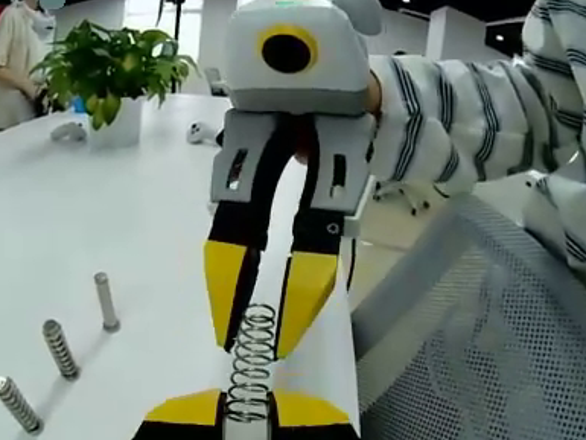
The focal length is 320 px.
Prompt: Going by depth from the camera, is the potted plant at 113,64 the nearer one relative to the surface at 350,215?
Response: No

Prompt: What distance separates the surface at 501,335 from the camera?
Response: 0.192 meters

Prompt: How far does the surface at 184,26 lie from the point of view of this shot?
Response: 4.724 meters

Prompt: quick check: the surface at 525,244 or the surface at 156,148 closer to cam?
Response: The surface at 525,244

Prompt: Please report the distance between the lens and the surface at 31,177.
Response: 0.494 meters

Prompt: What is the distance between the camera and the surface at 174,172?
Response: 0.596 meters

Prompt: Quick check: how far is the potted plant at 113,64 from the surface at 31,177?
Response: 0.303 meters

